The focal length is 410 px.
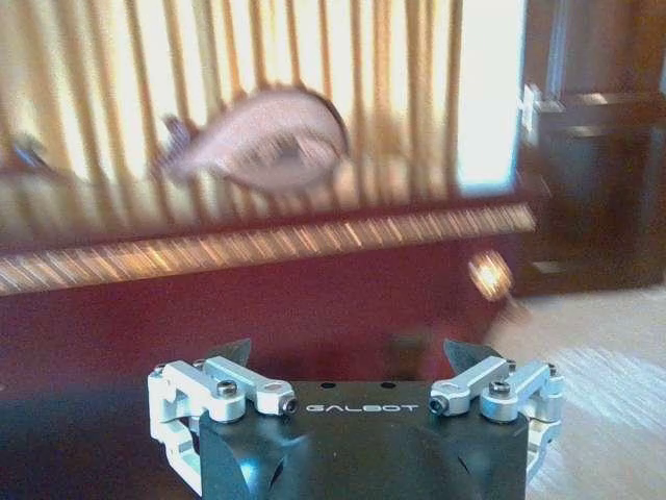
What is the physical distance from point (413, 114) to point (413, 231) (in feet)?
7.91

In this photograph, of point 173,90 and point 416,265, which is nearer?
point 416,265

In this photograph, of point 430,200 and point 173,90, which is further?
point 173,90

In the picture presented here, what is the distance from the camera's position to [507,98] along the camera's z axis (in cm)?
186.5

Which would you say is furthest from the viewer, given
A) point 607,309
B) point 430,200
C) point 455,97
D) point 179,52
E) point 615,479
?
point 455,97

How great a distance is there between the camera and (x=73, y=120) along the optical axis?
2133 mm

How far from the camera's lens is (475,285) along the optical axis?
449 millimetres

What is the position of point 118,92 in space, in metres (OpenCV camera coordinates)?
(-1.125, -0.855, 2.155)

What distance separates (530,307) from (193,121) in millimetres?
2018

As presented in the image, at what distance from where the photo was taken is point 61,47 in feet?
6.69

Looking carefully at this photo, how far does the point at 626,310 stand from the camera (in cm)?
188.0

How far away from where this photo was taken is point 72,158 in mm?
2174

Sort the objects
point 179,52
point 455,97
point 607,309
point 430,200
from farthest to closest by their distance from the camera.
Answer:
point 455,97
point 179,52
point 607,309
point 430,200

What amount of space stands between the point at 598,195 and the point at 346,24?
5.429ft

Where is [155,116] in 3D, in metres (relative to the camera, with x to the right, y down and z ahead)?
(-0.955, -0.750, 2.229)

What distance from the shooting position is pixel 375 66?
2.50m

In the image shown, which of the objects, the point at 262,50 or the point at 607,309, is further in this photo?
the point at 262,50

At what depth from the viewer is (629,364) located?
148.3 centimetres

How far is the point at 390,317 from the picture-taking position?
46.0 cm

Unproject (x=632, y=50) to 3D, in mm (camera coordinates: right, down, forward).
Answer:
(1294, -862, 1728)

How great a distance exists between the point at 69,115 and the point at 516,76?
2.22 m

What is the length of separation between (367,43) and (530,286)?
1680 mm

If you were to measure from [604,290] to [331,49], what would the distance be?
1.99 metres
